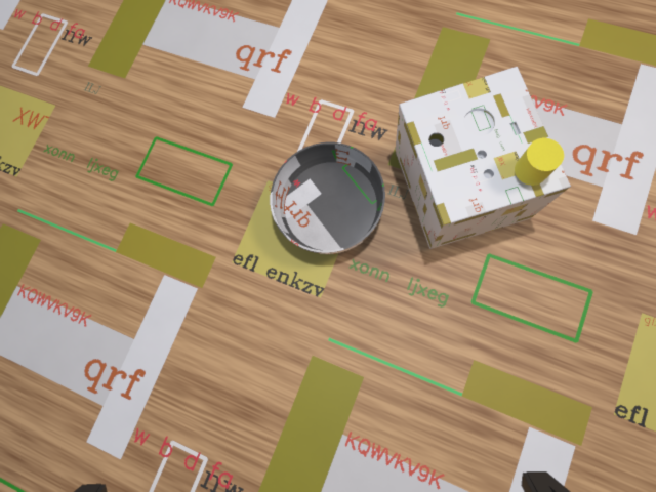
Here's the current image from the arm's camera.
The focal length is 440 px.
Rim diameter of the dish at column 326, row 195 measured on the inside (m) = 0.091 m
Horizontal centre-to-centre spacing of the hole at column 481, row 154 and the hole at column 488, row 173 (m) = 0.015 m
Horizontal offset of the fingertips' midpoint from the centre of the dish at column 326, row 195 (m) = 0.154 m
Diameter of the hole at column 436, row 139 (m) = 0.011 m
